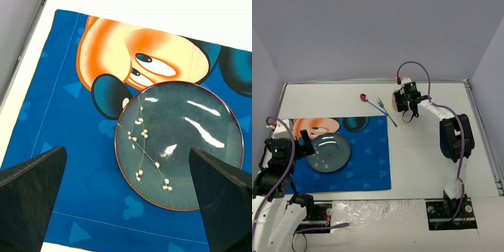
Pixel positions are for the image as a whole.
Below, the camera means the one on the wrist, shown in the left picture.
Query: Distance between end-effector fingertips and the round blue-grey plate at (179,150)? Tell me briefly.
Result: 22.2 cm away.
